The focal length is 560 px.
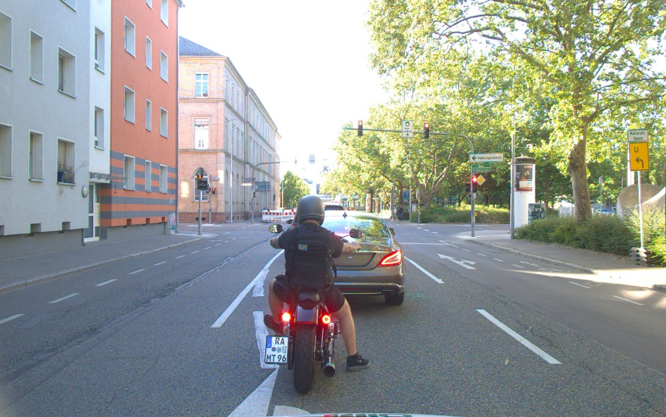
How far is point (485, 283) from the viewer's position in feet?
37.7

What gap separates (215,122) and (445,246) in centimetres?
3034

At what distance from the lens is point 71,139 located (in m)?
18.3

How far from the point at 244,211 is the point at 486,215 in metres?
25.1

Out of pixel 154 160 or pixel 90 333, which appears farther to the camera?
pixel 154 160

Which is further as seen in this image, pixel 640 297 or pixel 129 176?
pixel 129 176

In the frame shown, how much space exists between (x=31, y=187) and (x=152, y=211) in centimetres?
1116

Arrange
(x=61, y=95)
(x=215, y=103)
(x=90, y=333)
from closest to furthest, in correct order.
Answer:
(x=90, y=333) < (x=61, y=95) < (x=215, y=103)

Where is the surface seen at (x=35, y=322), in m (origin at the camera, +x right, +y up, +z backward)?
(-4.18, -1.54, -7.74)

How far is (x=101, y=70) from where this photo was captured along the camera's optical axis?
2126 centimetres

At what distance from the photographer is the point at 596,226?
18499 millimetres

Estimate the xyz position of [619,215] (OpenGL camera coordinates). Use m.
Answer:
(8.91, -0.33, -17.75)

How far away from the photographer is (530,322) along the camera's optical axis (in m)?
7.64

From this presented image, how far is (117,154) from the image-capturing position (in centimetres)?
2239

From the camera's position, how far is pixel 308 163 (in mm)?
51757

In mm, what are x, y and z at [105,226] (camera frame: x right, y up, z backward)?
(-9104, -772, -21858)

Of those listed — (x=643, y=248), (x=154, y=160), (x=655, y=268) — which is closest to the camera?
(x=655, y=268)

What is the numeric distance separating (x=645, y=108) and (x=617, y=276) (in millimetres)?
10472

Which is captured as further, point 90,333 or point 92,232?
point 92,232

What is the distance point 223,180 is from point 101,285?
1473 inches

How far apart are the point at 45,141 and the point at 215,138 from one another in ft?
104

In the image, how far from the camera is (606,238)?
58.6 ft

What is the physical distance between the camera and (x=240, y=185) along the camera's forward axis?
57.3 meters
